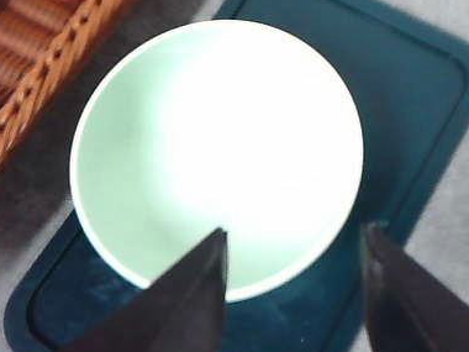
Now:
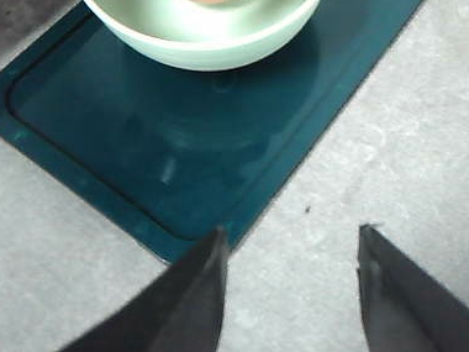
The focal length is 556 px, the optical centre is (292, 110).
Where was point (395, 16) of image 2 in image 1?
[431, 167]
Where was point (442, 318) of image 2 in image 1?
on the gripper
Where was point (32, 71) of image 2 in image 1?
[50, 275]
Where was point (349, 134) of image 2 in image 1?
hidden
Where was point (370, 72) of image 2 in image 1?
[409, 238]
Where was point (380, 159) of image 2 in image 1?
hidden
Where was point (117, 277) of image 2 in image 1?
out of view
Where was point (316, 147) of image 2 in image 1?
[357, 340]
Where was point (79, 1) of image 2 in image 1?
hidden
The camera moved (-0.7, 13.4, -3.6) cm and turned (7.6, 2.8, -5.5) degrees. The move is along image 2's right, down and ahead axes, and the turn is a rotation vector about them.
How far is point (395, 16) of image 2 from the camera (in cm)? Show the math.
Same point in image 1: (431, 167)
Lens distortion: small
Without the rotation = (431, 167) rotated by (-7.6, -2.8, 5.5) degrees = (396, 254)
Shift in y = 254 - 16 = 238 px
Pixels from centre = 254 - 110 = 144 px
Depth = (focal length × move down - pixels from centre × move ahead) / shift = (556 × 13.4 - 144 × (-3.6)) / 238 = (7450.4 - (-518.4)) / 238 = 7968.8 / 238 = 33.5 cm
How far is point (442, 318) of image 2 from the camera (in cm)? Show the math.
Same point in image 1: it moves with the camera, so can't triangulate
Estimated depth ≈ 8.5 cm
